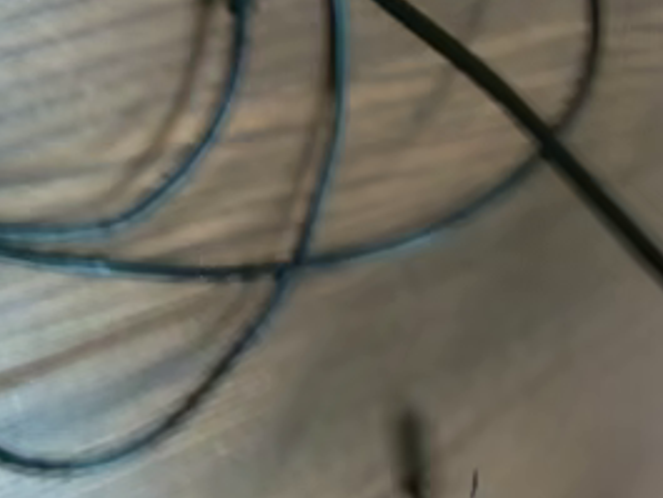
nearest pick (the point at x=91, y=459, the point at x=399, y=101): The point at x=91, y=459.
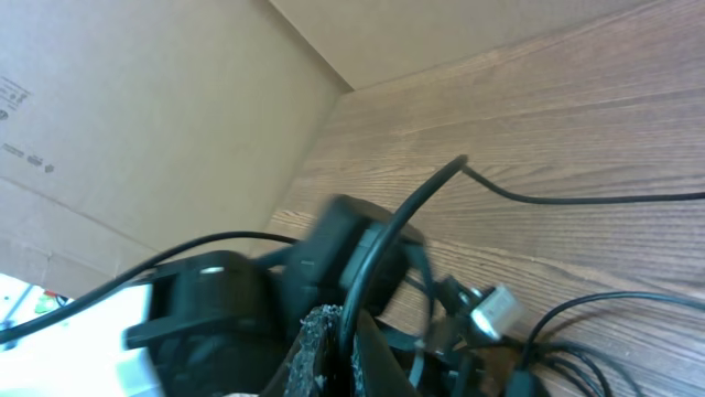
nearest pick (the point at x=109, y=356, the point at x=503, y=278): The point at x=109, y=356.
